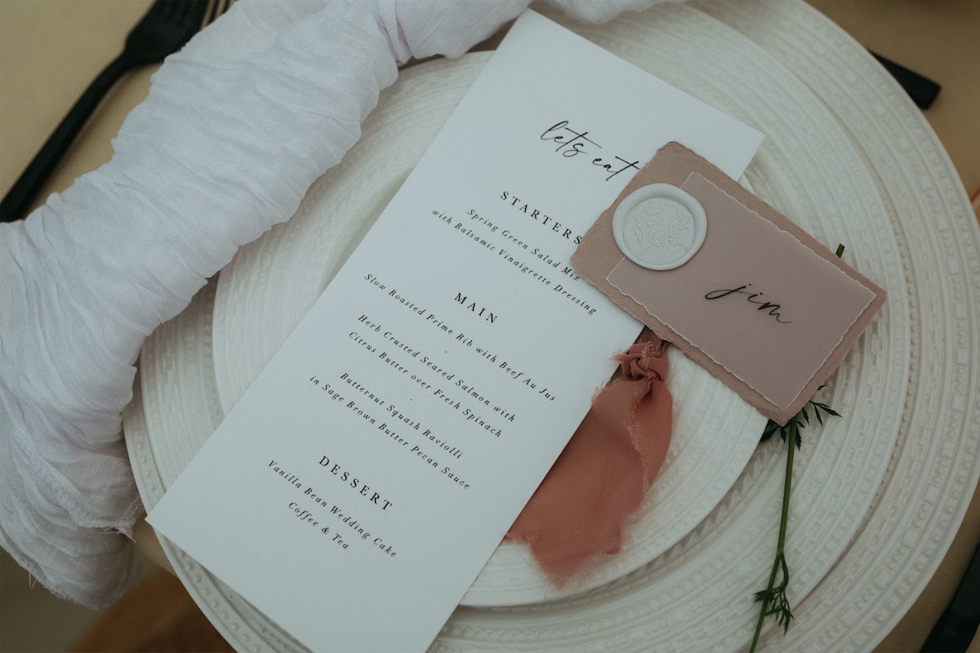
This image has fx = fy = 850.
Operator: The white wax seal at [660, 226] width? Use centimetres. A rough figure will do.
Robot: Best guess: 3 centimetres.
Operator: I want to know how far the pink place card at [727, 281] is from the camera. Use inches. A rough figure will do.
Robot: Its depth is about 11 inches.
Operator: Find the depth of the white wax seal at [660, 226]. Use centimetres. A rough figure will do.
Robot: 30 centimetres.
